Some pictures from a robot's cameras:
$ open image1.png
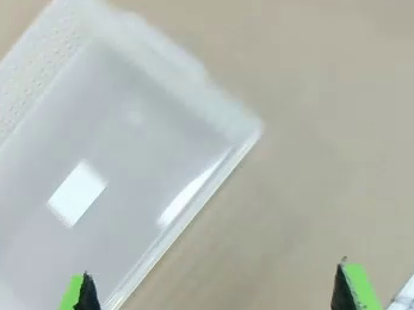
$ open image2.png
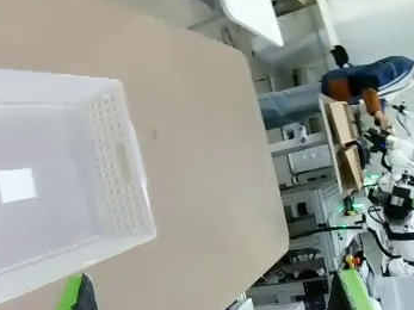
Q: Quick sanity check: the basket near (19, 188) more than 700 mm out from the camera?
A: No.
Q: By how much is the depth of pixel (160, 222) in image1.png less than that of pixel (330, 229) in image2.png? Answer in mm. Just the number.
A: 2036
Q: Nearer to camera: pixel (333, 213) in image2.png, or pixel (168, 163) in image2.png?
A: pixel (168, 163) in image2.png
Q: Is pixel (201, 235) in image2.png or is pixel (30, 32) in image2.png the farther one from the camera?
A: pixel (201, 235) in image2.png
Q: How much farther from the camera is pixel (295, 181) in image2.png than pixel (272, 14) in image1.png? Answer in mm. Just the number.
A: 2740
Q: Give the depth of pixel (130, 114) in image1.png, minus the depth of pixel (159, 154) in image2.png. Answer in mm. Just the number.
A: -311
